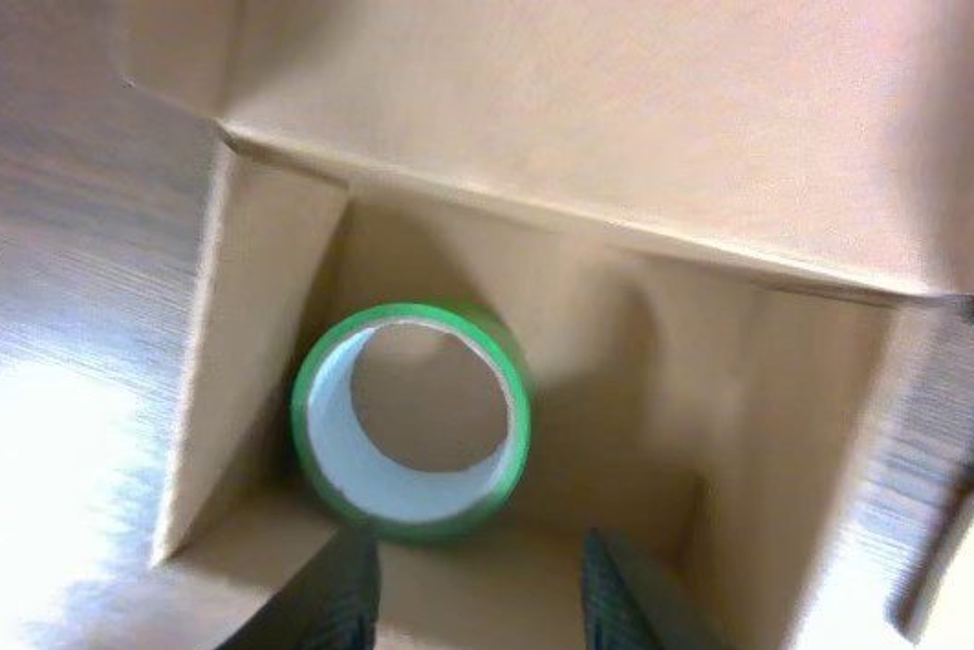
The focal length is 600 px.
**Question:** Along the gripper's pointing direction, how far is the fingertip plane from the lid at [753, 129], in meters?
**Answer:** 0.086 m.

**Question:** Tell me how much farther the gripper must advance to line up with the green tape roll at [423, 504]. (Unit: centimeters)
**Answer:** 11.8 cm.

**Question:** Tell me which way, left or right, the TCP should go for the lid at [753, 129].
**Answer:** Right.

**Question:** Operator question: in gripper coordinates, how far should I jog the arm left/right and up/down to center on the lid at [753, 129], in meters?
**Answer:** Right 0.068 m, up 0.055 m.

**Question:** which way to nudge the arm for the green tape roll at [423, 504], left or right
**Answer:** Left.

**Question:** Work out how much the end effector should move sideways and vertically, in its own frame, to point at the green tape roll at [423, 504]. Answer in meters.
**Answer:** Left 0.024 m, down 0.095 m.

